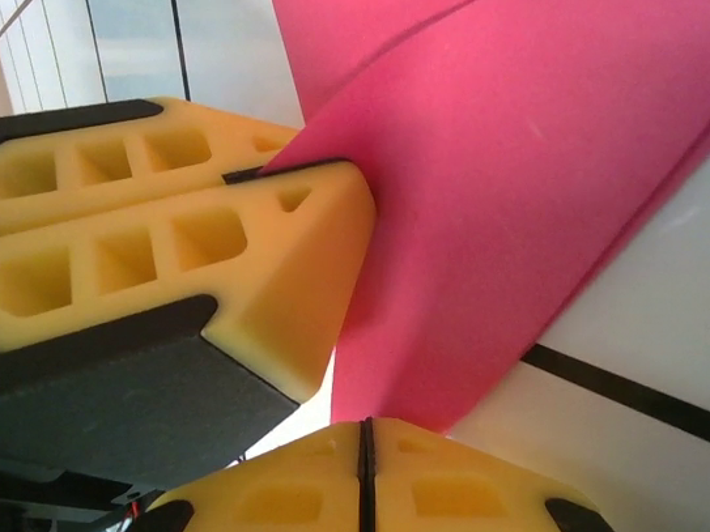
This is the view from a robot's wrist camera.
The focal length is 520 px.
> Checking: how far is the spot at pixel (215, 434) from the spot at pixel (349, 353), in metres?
approx. 0.036 m
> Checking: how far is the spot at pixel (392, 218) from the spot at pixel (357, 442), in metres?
approx. 0.037 m
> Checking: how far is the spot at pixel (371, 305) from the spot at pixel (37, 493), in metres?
approx. 0.067 m
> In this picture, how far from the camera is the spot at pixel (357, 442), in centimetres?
approx. 8.0 cm
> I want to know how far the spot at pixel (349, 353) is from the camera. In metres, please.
approx. 0.113 m
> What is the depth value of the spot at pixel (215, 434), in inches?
approx. 3.3 in
